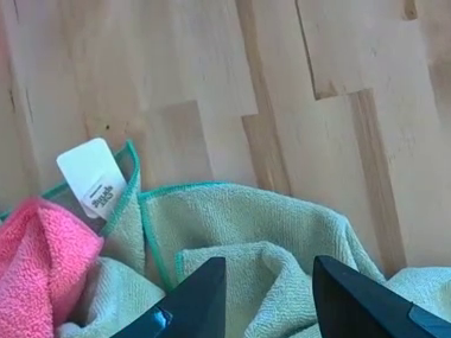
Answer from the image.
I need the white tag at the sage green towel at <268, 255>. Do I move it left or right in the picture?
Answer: right
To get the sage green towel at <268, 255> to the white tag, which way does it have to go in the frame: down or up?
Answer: up
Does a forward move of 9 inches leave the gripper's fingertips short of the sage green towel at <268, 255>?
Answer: No.
